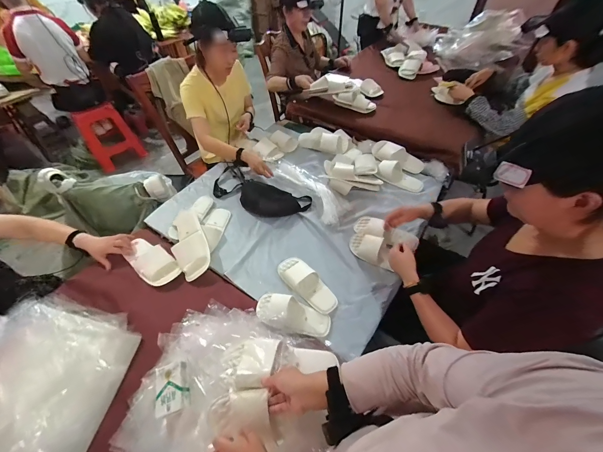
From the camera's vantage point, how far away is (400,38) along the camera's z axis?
64.89 inches

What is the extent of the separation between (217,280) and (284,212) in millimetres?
357

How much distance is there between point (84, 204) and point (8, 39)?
3.781ft

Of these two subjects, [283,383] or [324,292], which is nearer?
[283,383]

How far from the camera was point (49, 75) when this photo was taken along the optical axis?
1570 mm

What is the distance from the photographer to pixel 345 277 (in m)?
0.827

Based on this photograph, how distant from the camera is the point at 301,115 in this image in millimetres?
1347

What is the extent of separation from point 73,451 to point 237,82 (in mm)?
1374

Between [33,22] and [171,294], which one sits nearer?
[171,294]

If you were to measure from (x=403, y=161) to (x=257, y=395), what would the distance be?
3.249 feet

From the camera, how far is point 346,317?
790mm

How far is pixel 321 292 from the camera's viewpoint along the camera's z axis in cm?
80.5

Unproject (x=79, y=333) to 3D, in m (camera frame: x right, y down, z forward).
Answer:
(-0.631, 0.305, 0.722)

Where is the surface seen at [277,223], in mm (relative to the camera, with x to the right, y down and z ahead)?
(-95, -11, 1007)

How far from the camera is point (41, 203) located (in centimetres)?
178.2

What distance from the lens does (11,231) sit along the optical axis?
80.5 cm

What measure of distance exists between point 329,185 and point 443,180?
0.484 metres

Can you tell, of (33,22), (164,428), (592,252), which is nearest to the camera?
(592,252)

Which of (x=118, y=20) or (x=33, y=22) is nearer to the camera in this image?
(x=33, y=22)

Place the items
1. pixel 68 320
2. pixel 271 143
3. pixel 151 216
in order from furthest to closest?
1. pixel 271 143
2. pixel 151 216
3. pixel 68 320

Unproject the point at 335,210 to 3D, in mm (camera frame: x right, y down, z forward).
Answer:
(129, -61, 968)

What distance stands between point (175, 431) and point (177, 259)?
1.539 feet

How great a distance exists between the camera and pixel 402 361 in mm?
394
